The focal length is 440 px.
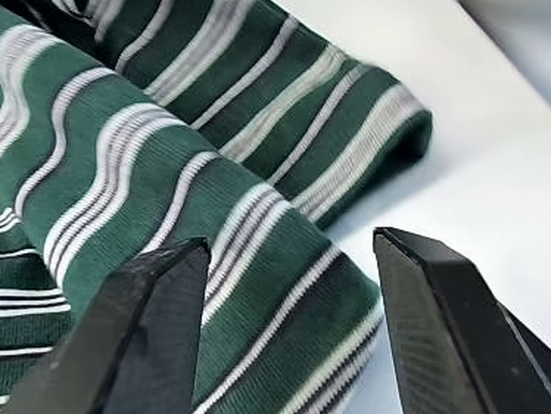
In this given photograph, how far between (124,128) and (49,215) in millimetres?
40

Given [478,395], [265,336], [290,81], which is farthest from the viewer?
[290,81]

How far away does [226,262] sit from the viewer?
0.132m

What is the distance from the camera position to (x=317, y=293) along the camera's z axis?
0.419ft

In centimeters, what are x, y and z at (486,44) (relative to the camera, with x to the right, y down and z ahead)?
(8.1, -6.2, 17.7)

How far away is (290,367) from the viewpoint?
124 millimetres

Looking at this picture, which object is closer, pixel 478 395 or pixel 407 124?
pixel 478 395

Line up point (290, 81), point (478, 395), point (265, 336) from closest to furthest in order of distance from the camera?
1. point (478, 395)
2. point (265, 336)
3. point (290, 81)

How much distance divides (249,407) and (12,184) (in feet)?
0.385

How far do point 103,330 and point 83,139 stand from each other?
0.114 metres

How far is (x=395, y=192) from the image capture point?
0.522ft

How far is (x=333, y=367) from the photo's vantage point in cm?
12.4

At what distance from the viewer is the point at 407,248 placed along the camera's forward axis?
0.260 ft

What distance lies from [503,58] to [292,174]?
0.294 ft

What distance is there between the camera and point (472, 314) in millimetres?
64

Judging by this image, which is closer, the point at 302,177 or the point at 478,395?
the point at 478,395

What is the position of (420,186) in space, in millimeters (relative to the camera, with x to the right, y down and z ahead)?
(50, -7, 158)

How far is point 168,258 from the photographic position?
0.260 feet

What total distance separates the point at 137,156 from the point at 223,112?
51 millimetres

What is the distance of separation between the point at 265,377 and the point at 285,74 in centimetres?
12.1

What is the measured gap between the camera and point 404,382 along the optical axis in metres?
0.079

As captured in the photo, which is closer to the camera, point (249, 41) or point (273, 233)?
point (273, 233)

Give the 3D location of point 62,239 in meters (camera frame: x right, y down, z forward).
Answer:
(-0.072, 0.011, 0.149)
